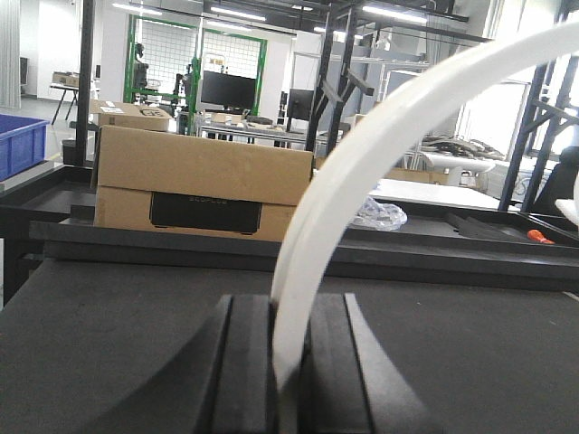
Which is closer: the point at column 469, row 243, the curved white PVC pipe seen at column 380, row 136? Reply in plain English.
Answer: The curved white PVC pipe seen at column 380, row 136, I think.
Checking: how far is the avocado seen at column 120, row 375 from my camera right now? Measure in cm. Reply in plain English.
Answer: I can't find the avocado in this picture.
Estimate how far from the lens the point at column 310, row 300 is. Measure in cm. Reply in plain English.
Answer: Roughly 8.9 centimetres from the viewpoint.
